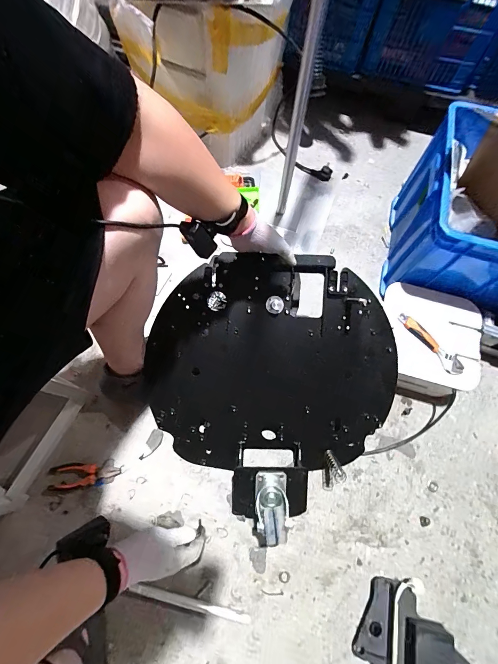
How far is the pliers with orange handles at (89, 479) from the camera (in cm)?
71.3
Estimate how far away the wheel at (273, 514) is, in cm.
62.2
